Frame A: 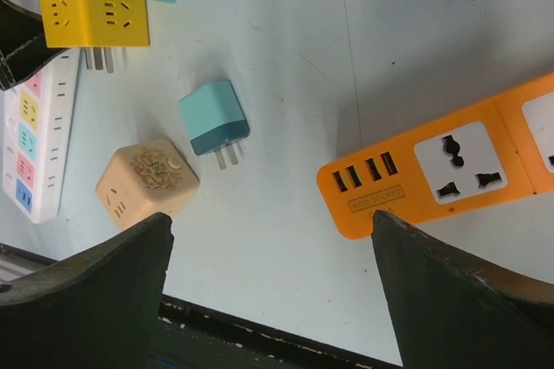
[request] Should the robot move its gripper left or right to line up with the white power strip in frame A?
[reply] Left.
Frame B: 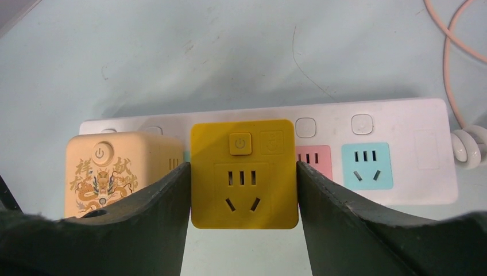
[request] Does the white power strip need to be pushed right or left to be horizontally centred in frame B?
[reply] Left.
